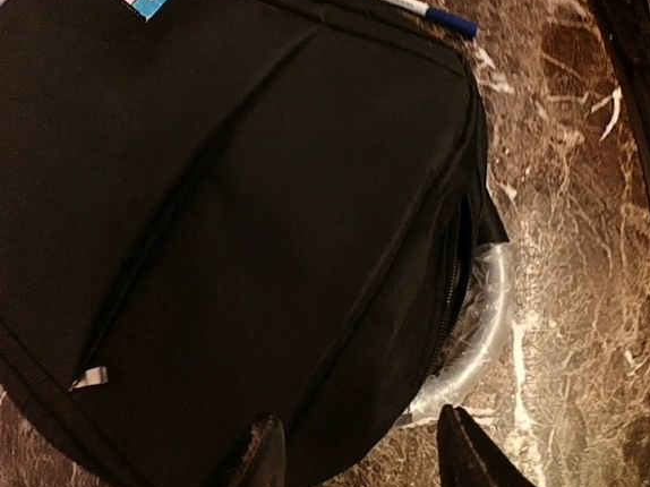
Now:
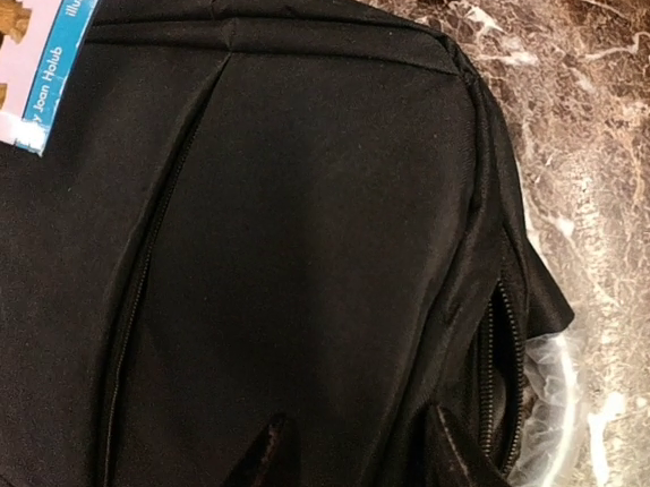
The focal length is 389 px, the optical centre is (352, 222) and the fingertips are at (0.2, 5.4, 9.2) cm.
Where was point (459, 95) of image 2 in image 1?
[463, 86]
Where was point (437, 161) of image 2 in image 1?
[447, 111]
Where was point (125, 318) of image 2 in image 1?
[201, 164]
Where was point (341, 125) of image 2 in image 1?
[389, 83]
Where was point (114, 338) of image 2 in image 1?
[188, 175]
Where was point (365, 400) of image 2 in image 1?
[374, 238]
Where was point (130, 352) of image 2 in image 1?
[195, 192]
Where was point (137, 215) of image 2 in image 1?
[235, 98]
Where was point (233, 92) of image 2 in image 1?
[321, 47]
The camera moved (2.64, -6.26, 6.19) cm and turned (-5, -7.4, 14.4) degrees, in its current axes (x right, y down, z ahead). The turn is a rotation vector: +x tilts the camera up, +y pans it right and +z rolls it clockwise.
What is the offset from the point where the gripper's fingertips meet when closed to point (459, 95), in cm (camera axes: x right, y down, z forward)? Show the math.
Match in image 1: (463, 86)
Lens distortion: too large to triangulate
Estimated depth ≈ 11.2 cm
Right of the camera ≈ 3.3 cm
Down from the camera ≈ -3.9 cm
From the fingertips = (right, down, depth) - fingertips = (3.3, -3.9, 11.2) - (0.2, 5.4, 9.2) = (3.1, -9.3, 2.0) cm
Between the fingers? no
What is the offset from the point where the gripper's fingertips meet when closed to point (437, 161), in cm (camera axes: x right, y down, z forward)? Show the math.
Match in image 1: (447, 111)
Lens distortion: too large to triangulate
Estimated depth ≈ 10.8 cm
Right of the camera = (x - centre x) × depth / focal length = (437 - 352) × 10.8 / 389 = 2.4 cm
Down from the camera = (y - centre y) × depth / focal length = (161 - 222) × 10.8 / 389 = -1.7 cm
From the fingertips = (right, down, depth) - fingertips = (2.4, -1.7, 10.8) - (0.2, 5.4, 9.2) = (2.2, -7.1, 1.6) cm
Between the fingers? no
